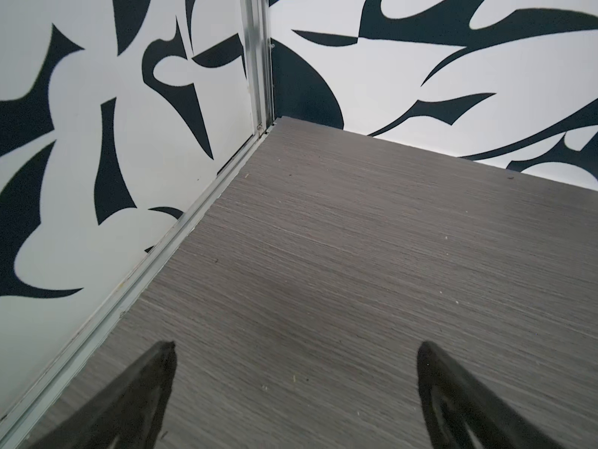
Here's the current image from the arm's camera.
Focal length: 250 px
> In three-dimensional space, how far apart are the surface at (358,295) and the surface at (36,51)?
31.8 cm.
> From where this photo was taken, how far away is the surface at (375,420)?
18.9 cm.
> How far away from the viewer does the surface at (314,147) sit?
39.6 cm.
